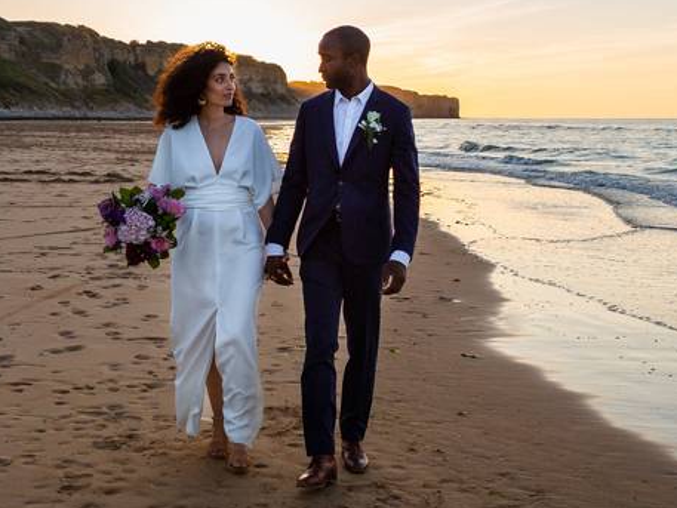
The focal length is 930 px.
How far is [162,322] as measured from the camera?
7.32 m

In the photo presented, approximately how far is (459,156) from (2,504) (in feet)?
144

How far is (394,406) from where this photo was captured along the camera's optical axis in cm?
553

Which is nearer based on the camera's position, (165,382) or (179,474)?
(179,474)

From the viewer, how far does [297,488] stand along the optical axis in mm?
4239

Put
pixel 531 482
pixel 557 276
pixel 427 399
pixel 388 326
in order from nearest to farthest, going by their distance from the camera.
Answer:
pixel 531 482, pixel 427 399, pixel 388 326, pixel 557 276

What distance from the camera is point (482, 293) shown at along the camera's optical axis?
9.50 meters

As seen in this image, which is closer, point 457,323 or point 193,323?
point 193,323

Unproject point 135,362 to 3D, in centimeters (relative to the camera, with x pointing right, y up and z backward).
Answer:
(-129, -70, -619)

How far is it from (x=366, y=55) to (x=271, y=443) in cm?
205

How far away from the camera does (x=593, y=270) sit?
1113cm

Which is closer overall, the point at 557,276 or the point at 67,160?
the point at 557,276

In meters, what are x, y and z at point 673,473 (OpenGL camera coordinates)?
(1.70, -1.12, -4.52)

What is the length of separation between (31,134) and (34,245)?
33154 mm

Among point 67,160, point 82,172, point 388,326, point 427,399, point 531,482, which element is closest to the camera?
point 531,482

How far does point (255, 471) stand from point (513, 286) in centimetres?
605

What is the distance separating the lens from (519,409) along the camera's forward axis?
218 inches

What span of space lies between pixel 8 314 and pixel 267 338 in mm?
1948

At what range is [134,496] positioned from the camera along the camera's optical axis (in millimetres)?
4094

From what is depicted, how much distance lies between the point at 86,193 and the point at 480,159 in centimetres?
2954

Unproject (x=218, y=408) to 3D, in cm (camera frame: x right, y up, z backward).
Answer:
(-58, -76, -465)

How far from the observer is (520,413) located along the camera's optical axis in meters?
5.46

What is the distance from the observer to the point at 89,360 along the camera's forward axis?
6176 mm
